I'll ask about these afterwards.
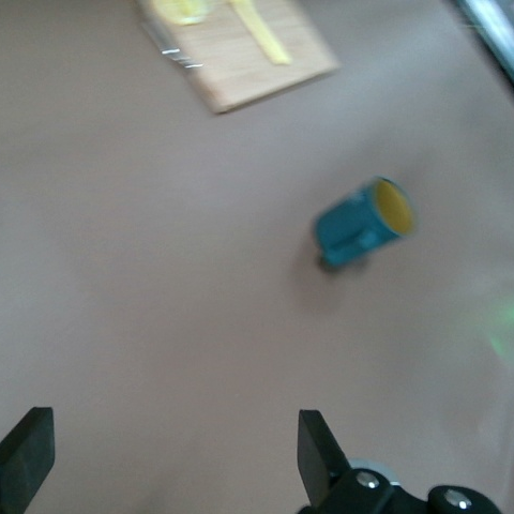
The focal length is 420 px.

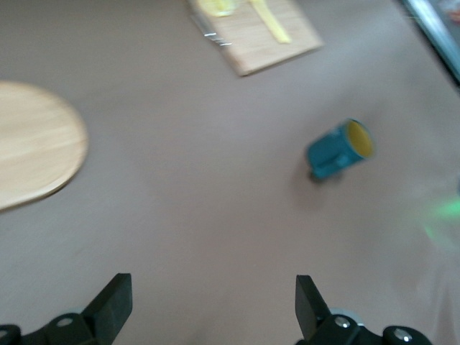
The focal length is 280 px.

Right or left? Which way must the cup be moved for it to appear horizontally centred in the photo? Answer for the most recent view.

Left.

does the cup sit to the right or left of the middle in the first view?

Right.

